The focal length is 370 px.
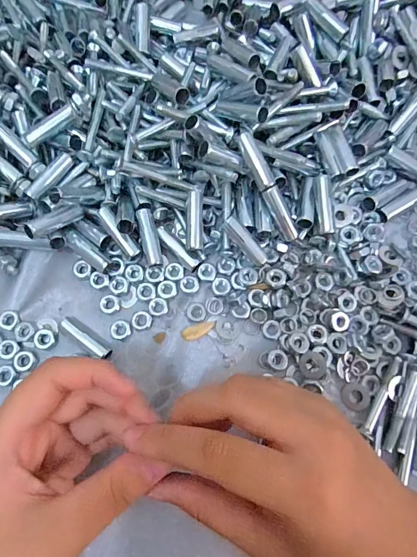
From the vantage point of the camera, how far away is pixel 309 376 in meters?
0.229

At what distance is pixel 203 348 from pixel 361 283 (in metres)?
0.117

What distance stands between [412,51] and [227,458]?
0.314 metres

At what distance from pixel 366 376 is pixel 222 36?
29.5 centimetres

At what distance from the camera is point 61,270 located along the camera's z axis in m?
0.258

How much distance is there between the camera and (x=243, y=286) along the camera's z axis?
252 millimetres

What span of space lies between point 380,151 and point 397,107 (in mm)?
36

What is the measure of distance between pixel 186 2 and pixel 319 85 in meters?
0.163

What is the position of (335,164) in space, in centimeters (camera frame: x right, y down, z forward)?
(8.7, -7.8, 25.4)

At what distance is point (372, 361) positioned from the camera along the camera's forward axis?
23.8 centimetres

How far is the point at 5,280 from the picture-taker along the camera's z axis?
0.832 feet

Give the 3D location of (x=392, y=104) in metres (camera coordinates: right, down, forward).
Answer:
(0.141, -0.133, 0.284)

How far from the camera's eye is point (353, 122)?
28.5 centimetres

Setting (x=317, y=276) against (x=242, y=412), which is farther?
(x=317, y=276)

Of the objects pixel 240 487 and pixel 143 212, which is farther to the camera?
pixel 143 212

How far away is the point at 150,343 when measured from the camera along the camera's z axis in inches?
9.48

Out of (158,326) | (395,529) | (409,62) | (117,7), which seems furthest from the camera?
(117,7)

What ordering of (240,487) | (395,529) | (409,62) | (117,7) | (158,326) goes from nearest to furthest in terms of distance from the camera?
(240,487) < (395,529) < (158,326) < (409,62) < (117,7)

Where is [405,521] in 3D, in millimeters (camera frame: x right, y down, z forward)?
(88, 109, 166)

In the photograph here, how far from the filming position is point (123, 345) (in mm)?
240

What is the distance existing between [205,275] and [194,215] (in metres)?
0.042

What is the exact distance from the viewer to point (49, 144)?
0.254 m

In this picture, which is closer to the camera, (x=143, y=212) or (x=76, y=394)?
(x=76, y=394)
